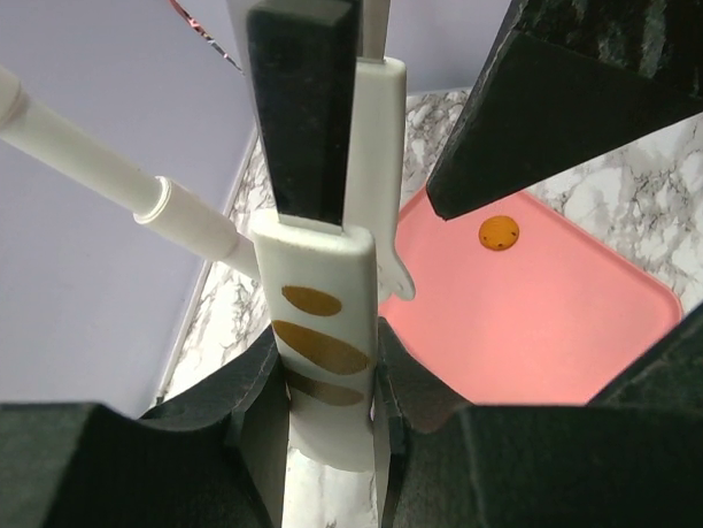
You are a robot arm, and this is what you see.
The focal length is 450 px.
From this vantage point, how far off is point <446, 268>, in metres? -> 0.522
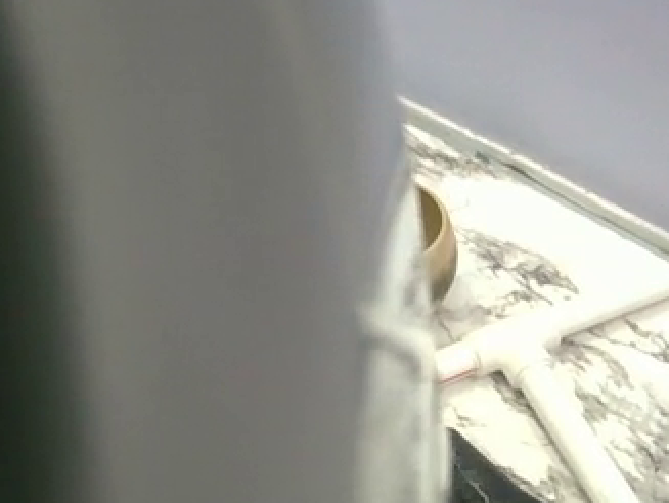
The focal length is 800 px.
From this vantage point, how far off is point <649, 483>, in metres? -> 0.514
